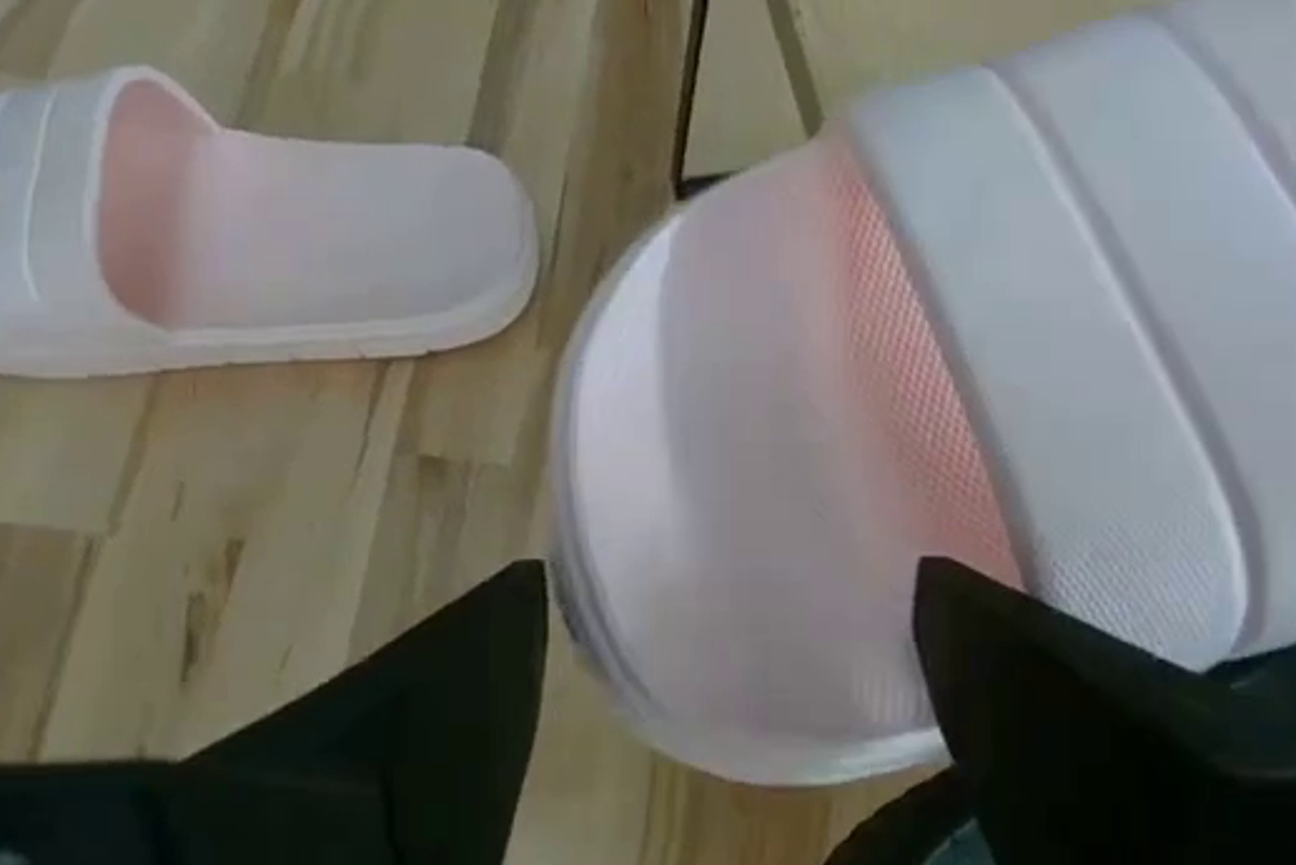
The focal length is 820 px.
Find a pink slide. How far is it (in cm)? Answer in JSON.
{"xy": [94, 236], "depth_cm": 25.1}
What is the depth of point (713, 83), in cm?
36.2
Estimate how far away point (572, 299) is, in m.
0.32
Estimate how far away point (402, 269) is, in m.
0.29
